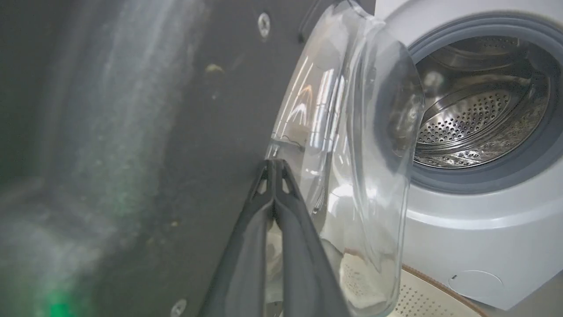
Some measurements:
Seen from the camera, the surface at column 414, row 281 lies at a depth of 0.466 metres.
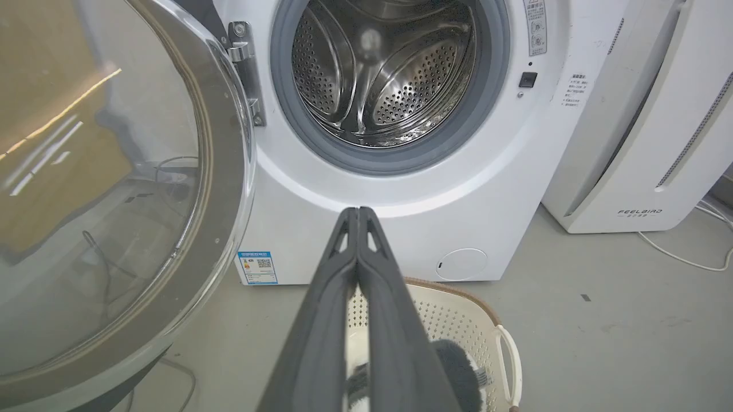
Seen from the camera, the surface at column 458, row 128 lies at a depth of 0.453 metres.
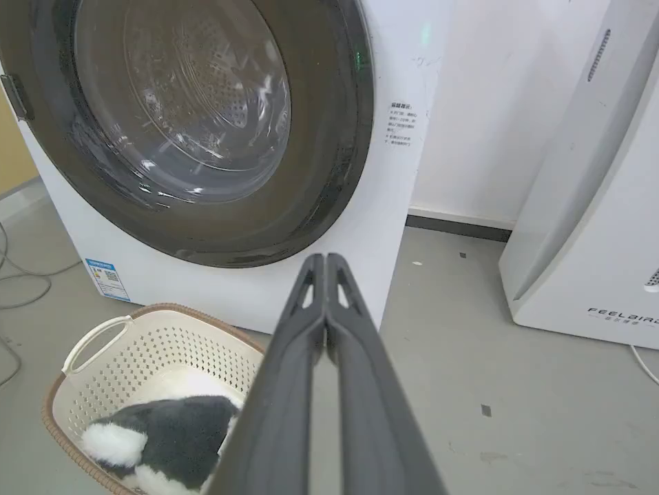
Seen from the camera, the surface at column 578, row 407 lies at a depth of 0.620 metres.
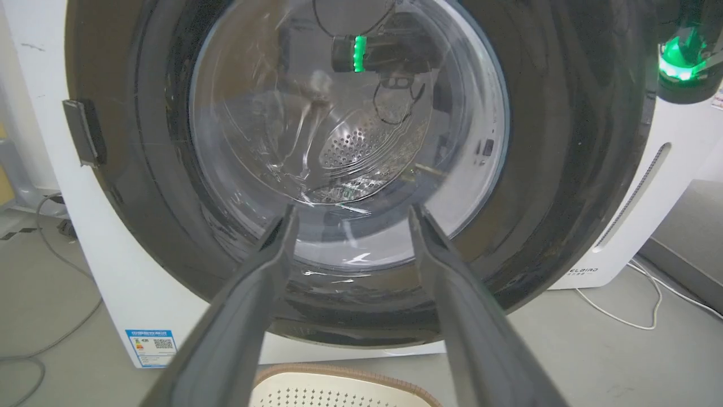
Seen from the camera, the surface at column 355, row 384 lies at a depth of 0.407 metres.
